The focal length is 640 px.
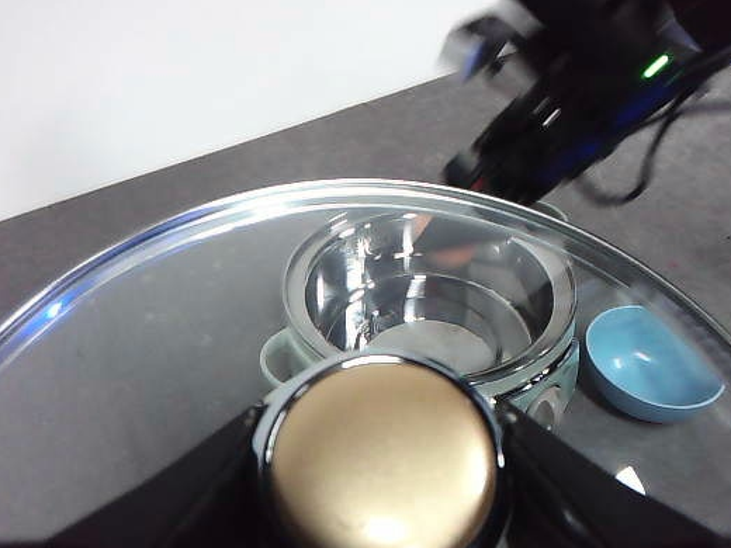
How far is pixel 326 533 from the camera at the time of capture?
0.09 m

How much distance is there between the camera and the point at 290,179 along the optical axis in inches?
34.03

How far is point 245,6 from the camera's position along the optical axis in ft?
2.71

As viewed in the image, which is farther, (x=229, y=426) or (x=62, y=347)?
(x=62, y=347)

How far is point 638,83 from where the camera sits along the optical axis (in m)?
0.34

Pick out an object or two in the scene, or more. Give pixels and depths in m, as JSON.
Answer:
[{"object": "knob", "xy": [381, 471], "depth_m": 0.096}]

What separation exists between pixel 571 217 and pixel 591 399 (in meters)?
0.28

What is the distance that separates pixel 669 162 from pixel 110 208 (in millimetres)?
731

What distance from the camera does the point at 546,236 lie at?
7.99 inches

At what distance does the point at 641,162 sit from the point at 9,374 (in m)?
0.83

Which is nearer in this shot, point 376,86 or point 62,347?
point 62,347

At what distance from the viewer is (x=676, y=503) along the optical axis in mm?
490

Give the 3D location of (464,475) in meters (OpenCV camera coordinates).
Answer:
(0.015, 0.031, 0.096)

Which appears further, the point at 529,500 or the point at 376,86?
the point at 376,86

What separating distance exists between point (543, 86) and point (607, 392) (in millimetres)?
291

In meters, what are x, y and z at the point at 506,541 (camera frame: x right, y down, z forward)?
(0.025, 0.048, 0.113)

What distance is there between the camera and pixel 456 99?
100.0cm

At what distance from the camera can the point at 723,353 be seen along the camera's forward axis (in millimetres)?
164
